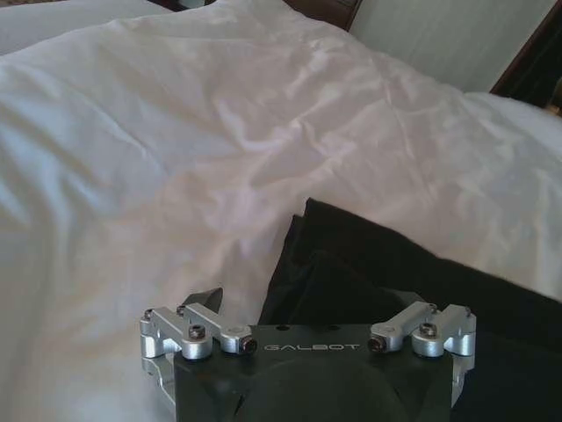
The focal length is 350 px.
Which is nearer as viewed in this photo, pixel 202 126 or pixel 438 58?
pixel 202 126

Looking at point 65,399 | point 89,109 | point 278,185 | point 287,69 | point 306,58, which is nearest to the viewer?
point 65,399

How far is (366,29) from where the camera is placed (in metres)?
3.156

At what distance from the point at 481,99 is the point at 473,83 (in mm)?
2280

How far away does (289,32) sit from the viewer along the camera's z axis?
1.039m

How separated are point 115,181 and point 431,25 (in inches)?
142.09

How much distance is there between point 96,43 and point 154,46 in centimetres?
9.9

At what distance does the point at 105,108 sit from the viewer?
0.899 ft

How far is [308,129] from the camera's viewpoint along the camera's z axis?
0.460m

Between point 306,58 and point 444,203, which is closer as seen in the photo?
point 444,203

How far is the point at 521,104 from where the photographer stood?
1388 millimetres

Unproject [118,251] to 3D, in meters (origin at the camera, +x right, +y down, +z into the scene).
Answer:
(-0.107, 0.023, 0.225)

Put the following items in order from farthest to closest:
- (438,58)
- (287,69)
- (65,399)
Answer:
(438,58) → (287,69) → (65,399)

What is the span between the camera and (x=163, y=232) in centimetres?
24.8

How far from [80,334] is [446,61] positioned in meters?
3.803

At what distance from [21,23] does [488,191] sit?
1.031 metres

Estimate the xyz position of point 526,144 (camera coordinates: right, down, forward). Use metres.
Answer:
(0.662, -0.195, 0.933)

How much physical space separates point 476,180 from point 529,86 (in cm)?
343.0

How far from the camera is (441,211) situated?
414mm

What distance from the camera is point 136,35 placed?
405 millimetres

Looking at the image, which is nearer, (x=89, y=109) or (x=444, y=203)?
(x=89, y=109)

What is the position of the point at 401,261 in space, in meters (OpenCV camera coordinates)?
(0.104, 0.039, 0.301)

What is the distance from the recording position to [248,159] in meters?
0.361
